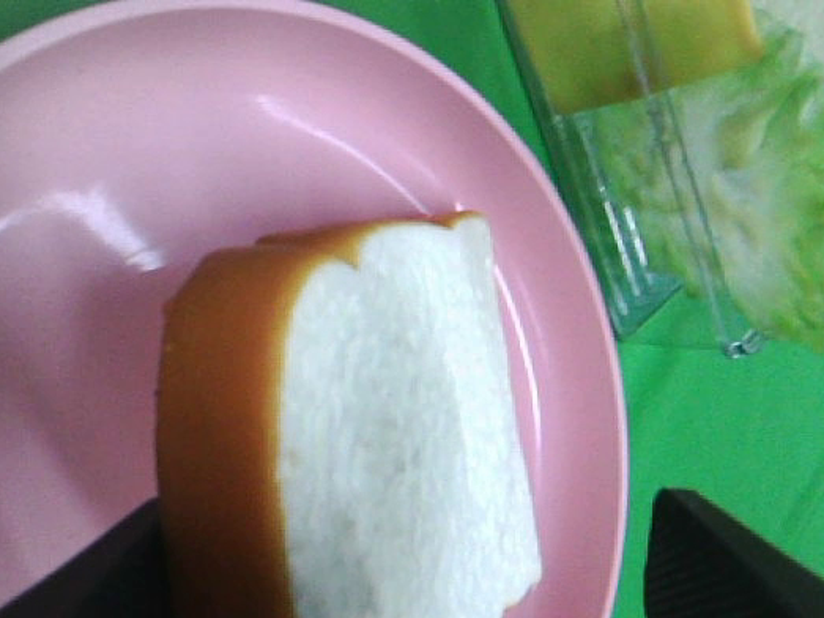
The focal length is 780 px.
How do I reposition the tool tip sideways and up or down so it's aimed at the plate at column 133, row 137?
Answer:
Left 57mm / up 55mm
How far from the camera would you say the plate at column 133, row 137 is?
Answer:
160mm
